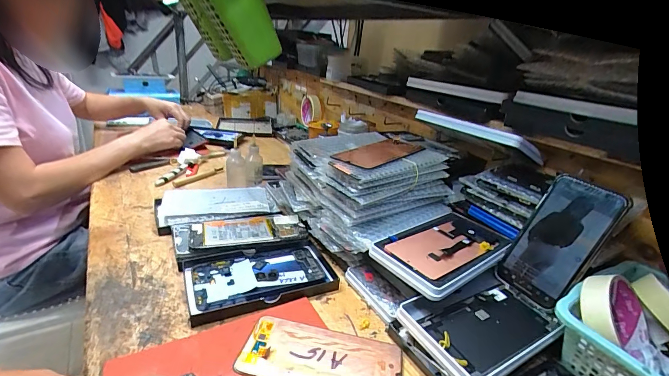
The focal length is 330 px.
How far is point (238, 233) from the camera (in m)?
0.478
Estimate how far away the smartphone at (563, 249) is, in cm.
37.3
